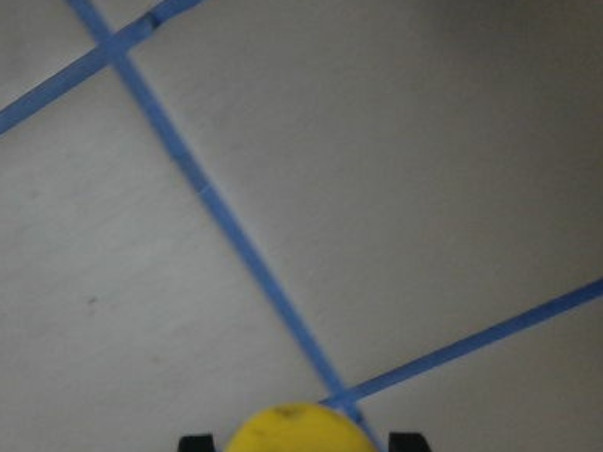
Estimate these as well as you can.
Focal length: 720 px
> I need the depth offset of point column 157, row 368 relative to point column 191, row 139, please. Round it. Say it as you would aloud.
Seven centimetres.
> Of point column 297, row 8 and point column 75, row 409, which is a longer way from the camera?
Point column 75, row 409.
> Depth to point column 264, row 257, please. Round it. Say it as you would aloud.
Forty centimetres.
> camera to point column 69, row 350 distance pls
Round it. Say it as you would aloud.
Forty-two centimetres.
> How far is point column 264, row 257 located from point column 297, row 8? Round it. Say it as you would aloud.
Thirteen centimetres.
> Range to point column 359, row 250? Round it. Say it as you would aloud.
Forty centimetres.
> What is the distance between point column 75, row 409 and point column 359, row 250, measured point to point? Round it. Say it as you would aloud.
Twenty-one centimetres.
